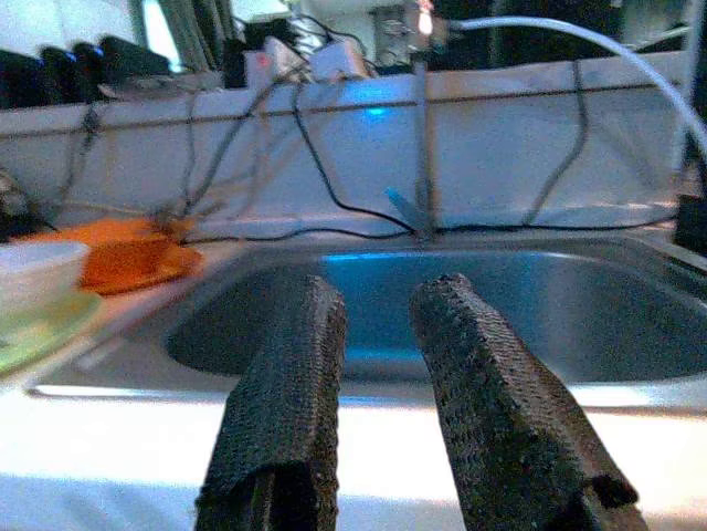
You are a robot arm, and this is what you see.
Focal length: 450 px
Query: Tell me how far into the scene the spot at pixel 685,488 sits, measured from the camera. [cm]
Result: 16.9 cm.
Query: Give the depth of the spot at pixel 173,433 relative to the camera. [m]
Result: 0.231 m.
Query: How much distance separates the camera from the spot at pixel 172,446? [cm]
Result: 22.0 cm.
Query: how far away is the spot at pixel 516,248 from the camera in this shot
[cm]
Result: 57.3 cm.
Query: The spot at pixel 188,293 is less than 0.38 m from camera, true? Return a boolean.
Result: False
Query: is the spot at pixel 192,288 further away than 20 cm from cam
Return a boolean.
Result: True
